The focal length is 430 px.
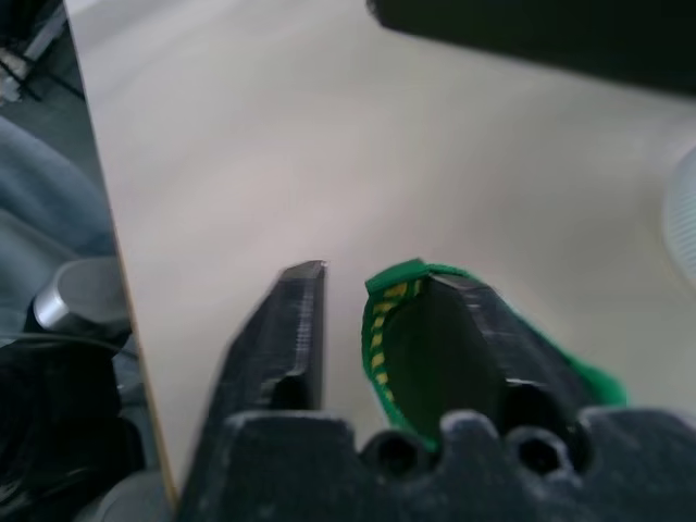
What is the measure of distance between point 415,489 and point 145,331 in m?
0.184

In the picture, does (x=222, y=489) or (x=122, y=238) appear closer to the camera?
(x=222, y=489)

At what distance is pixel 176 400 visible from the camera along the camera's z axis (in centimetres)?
18.1

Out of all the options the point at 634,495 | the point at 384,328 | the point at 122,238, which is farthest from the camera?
the point at 122,238

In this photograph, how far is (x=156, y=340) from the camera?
0.198 metres

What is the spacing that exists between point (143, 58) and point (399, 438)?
34.4cm

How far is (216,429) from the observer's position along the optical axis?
0.063 m

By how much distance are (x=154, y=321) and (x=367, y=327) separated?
134 mm

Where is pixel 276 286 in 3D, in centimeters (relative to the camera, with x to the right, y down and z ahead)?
(-1.3, 0.5, 8.3)

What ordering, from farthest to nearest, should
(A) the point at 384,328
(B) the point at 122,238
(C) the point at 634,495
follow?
(B) the point at 122,238 → (A) the point at 384,328 → (C) the point at 634,495

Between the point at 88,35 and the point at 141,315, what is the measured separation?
0.291 meters

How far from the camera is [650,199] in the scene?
0.490 feet

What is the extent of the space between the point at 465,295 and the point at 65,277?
41.8 centimetres

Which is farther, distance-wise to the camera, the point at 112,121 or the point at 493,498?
the point at 112,121

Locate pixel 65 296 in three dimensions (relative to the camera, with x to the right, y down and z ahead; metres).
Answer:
(-0.246, 0.032, 0.377)

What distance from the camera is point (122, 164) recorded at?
10.48 inches

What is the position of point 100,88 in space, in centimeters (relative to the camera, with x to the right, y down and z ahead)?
(-17.9, -12.7, 31.4)

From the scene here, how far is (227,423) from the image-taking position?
0.061 meters

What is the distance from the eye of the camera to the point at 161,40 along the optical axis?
31.5cm

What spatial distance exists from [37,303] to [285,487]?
42.9 centimetres

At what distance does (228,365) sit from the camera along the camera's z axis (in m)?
0.067

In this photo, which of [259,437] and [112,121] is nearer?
[259,437]

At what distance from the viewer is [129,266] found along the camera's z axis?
0.740 ft
